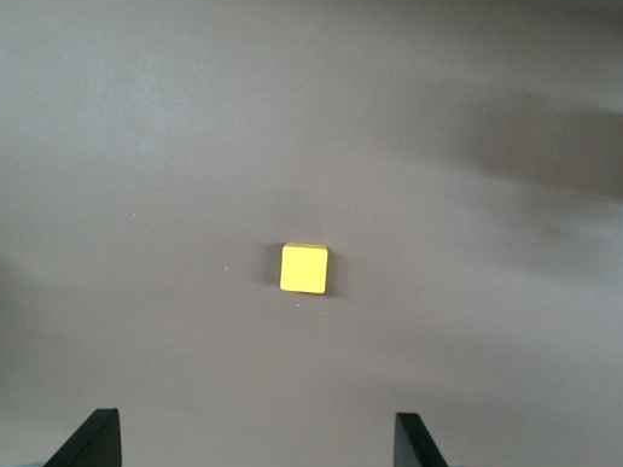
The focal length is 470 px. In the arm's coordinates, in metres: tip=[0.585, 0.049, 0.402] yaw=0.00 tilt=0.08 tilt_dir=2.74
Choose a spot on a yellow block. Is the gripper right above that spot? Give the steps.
Yellow block: pixel (304, 261)
Going straight down, the gripper lands at: (303, 279)
Offset right in the image ≈ 0.002 m
Offset up in the image ≈ 0.021 m
Image right, in the arm's axes = (cos(yaw), sin(yaw)) = (cos(0.00), sin(0.00)) = (1.000, 0.000)
Image up, in the arm's axes = (-sin(yaw), cos(yaw)) = (0.000, 1.000)
Move = offset right * image right + offset up * image up = 0.002 * (1.000, 0.000) + 0.021 * (0.000, 1.000) = (0.002, 0.021) m
Goal = tip + move = (0.585, 0.049) + (0.002, 0.021) = (0.587, 0.070) m
Distance to move = sqrt(0.002^2 + 0.021^2) = 0.021 m
Lined up (within 0.02 m)? 0.021 >= 0.02, so no
